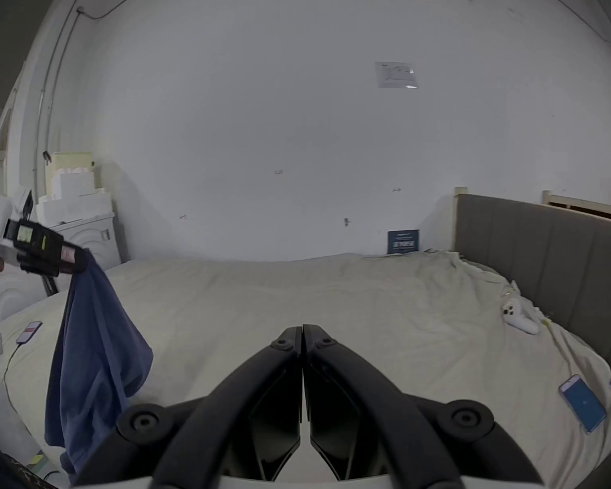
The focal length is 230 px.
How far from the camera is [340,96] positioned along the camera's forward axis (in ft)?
3.260

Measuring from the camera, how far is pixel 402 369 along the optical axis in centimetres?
40.1

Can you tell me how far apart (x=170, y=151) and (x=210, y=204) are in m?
0.447

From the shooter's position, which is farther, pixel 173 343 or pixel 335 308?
pixel 335 308

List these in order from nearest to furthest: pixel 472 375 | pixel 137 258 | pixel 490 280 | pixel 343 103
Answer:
pixel 472 375 → pixel 490 280 → pixel 343 103 → pixel 137 258

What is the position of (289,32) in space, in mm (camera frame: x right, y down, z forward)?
(-93, -1189, 903)

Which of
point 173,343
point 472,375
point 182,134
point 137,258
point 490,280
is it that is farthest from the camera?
point 137,258

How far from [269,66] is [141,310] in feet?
4.318

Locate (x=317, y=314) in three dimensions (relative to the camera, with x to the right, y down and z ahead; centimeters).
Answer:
(3.6, 20.6, 64.5)

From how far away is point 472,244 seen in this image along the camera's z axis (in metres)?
0.819

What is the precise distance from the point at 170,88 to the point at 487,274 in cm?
193.1

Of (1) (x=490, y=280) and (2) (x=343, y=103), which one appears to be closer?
(1) (x=490, y=280)

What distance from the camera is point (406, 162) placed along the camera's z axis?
1.046 m

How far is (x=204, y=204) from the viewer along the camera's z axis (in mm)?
1226

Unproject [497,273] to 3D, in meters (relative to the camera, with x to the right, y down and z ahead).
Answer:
(0.672, 0.113, 0.605)

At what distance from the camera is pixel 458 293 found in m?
0.617

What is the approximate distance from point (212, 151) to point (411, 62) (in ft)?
4.047

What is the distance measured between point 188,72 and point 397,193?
1.452 m

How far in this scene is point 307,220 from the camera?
1.181 m

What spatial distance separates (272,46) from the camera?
3.077 ft

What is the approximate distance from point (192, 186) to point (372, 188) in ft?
3.367

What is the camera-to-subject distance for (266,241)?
1234 millimetres
